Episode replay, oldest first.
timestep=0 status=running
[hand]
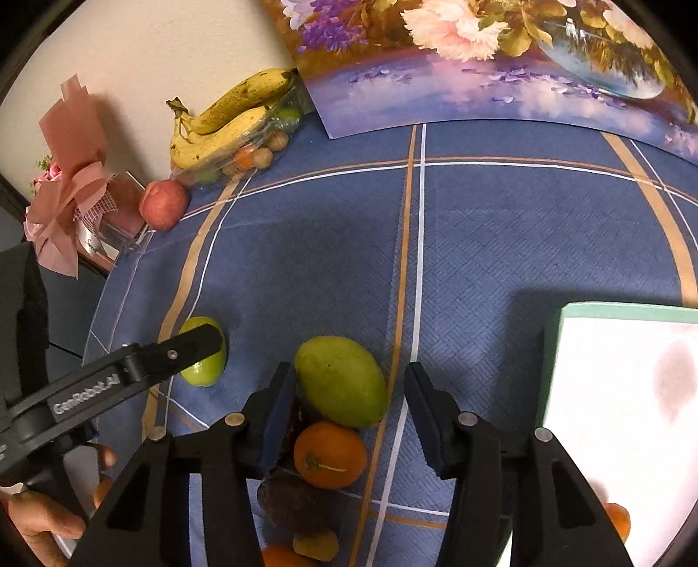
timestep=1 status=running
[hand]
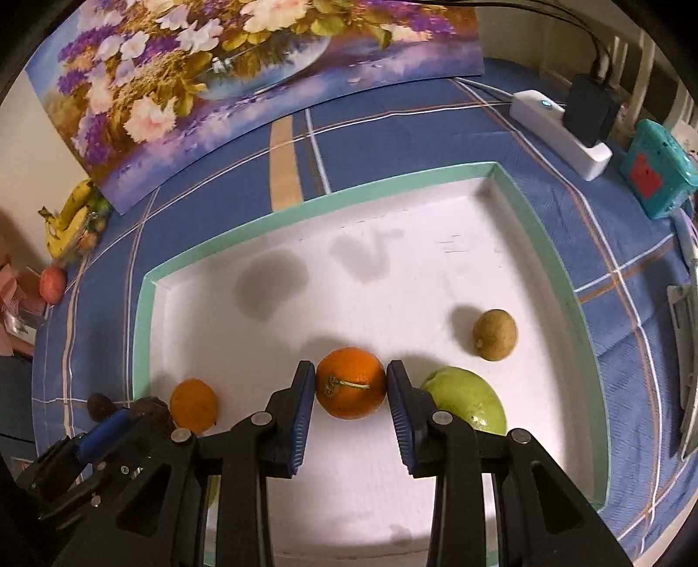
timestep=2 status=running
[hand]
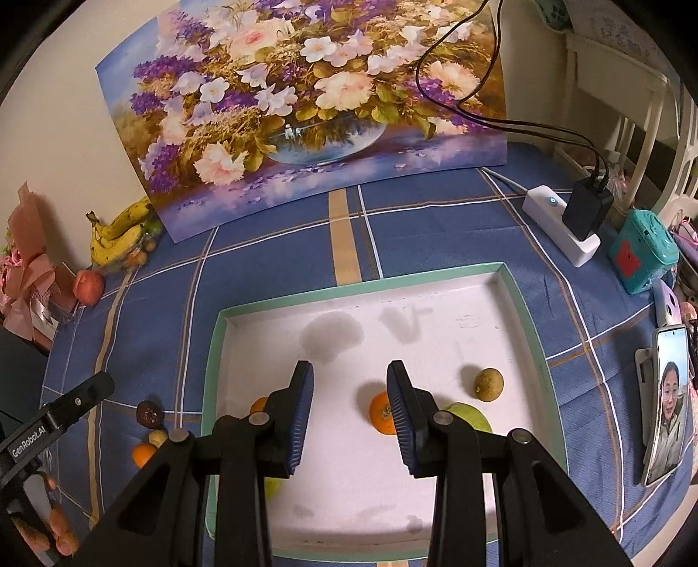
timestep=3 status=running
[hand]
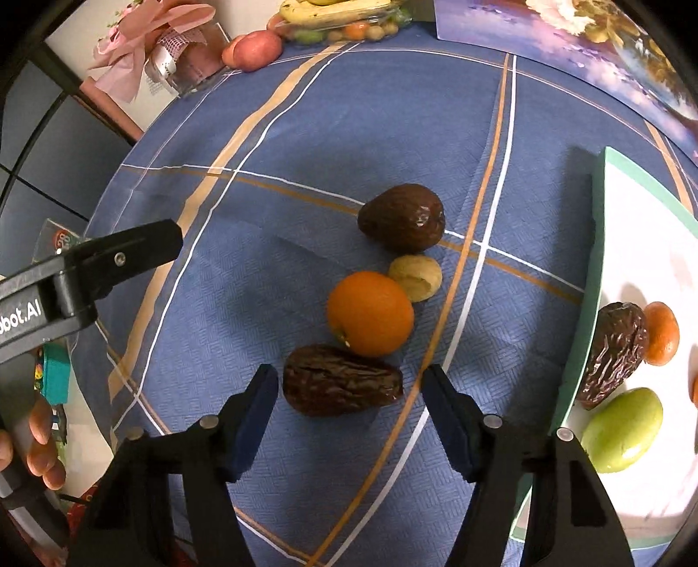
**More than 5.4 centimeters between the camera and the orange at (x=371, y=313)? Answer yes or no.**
yes

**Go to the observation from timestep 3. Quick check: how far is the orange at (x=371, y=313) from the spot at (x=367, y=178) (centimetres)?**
about 10.0 centimeters

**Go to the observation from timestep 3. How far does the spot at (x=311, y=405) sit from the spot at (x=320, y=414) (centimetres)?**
about 0.8 centimeters

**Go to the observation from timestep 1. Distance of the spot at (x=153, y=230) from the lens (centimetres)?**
about 24.8 centimeters

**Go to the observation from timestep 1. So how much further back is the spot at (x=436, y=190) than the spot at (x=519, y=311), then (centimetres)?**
about 2.8 centimeters

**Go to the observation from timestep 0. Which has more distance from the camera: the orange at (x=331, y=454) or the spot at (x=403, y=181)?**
the spot at (x=403, y=181)

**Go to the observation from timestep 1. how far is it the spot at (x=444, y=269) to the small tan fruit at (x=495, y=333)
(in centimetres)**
about 5.6 centimeters

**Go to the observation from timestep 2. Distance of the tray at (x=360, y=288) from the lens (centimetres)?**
about 24.5 centimeters

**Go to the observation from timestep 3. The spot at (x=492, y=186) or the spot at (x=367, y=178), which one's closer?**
the spot at (x=492, y=186)

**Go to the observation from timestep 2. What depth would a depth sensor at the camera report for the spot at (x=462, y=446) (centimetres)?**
about 6.1 centimeters

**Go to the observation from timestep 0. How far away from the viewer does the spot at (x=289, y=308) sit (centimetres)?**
about 17.4 centimeters

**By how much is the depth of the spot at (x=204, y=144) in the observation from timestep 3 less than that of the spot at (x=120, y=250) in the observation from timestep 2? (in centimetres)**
12.4 centimeters

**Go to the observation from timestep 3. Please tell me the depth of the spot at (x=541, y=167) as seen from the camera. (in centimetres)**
about 12.8 centimeters

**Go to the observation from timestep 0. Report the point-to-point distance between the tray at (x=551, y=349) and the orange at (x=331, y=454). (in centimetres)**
about 10.4 centimeters

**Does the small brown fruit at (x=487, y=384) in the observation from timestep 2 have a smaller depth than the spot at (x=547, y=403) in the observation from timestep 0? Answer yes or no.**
no

